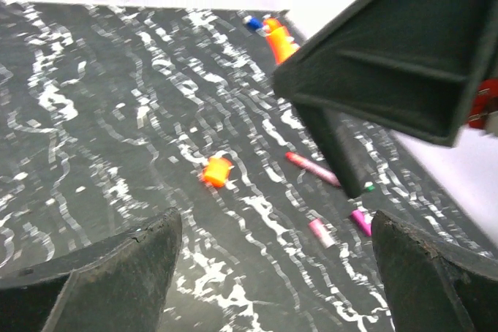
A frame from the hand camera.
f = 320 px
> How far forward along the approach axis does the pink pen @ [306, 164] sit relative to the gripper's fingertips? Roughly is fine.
~233 mm
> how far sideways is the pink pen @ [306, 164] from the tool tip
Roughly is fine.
Right by 40 mm
